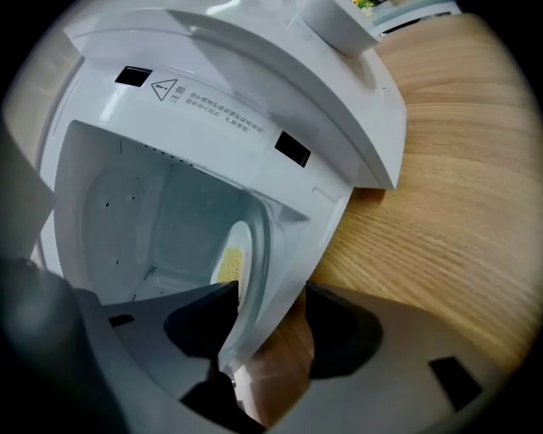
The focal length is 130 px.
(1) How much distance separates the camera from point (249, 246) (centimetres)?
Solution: 14.4 cm
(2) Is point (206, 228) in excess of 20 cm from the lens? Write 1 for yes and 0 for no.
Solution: 1
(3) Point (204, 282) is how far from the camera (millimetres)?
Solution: 310 mm
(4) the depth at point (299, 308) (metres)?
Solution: 0.121 m
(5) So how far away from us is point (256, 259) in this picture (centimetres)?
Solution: 12.8 cm
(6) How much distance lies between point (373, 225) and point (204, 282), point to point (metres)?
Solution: 0.388 m
